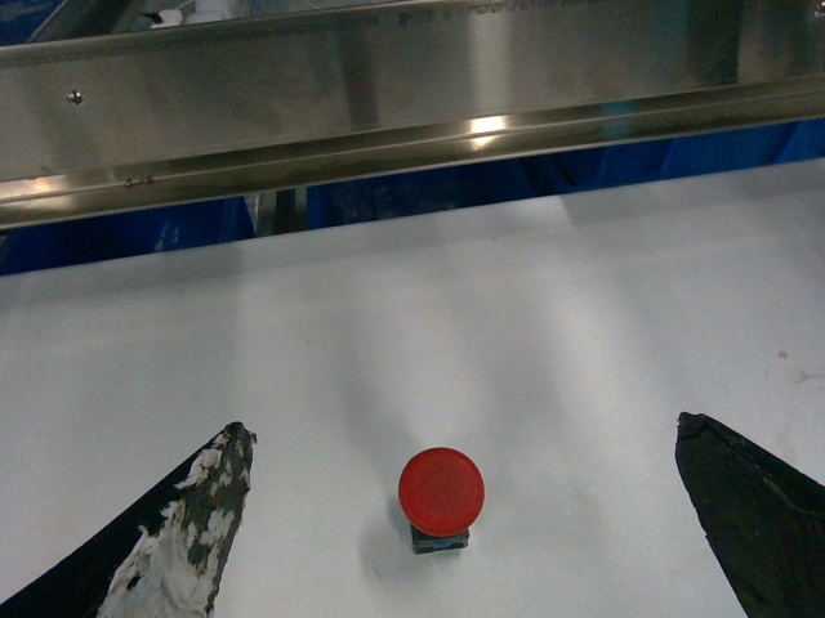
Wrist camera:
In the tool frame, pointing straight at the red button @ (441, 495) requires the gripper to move down.
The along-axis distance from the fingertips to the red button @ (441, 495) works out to 0.08 metres.
